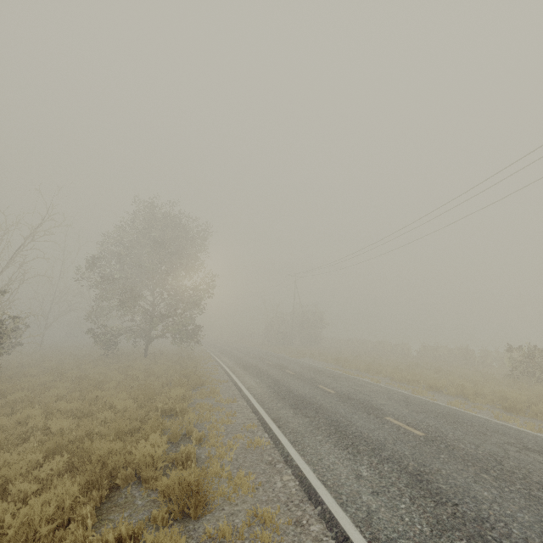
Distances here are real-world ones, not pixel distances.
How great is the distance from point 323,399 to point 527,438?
6018 mm

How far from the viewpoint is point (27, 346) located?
111ft

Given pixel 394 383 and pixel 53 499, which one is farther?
pixel 394 383

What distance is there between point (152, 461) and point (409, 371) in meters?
18.6

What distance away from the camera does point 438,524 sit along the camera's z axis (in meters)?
4.02

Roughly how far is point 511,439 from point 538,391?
7.68m

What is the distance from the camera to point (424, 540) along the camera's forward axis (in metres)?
3.73

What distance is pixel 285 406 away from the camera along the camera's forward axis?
9.98 m

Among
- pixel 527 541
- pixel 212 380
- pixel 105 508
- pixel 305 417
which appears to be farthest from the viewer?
pixel 212 380

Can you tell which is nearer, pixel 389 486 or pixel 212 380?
pixel 389 486

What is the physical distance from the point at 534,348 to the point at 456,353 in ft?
32.6

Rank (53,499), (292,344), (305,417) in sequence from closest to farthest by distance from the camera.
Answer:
(53,499), (305,417), (292,344)

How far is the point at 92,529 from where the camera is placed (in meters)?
4.32

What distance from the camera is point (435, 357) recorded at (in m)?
26.1

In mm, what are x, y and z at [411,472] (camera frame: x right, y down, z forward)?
(2810, 4016, 5434)

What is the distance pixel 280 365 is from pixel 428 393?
10.1 m

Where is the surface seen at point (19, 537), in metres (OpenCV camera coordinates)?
(-3.48, 3.66, 3.74)

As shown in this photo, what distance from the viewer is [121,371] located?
17.2 metres

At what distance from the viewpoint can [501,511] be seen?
14.0 feet

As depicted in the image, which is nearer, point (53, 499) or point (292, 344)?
point (53, 499)

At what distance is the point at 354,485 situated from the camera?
505 centimetres

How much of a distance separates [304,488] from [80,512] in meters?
3.80
